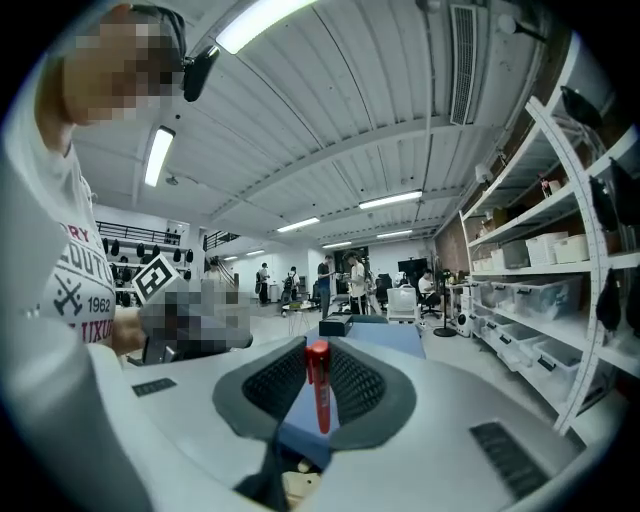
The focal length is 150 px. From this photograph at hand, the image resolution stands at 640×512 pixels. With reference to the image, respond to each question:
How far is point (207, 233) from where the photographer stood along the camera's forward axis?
471.1 cm

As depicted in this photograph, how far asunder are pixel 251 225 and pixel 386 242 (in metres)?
4.33

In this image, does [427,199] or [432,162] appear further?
[427,199]

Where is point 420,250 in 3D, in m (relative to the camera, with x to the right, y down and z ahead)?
(3.378, -0.304, 4.547)

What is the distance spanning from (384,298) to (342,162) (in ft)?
12.60

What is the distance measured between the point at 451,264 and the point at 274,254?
563.1 cm

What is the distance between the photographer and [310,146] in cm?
178.4

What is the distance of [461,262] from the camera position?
3.16m

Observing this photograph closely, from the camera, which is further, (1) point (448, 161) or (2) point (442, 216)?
(2) point (442, 216)

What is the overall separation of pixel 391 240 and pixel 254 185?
4344 mm

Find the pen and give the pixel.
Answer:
(318, 385)

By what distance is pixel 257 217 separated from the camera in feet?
12.05

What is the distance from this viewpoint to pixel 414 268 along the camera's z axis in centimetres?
454.2

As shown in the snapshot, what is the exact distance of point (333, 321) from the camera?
76.2 centimetres

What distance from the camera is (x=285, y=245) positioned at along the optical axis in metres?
4.58

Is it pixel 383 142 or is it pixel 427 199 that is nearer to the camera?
pixel 383 142

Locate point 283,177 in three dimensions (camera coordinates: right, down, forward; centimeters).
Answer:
(-56.8, -126.2, 211.8)

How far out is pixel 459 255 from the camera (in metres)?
3.25
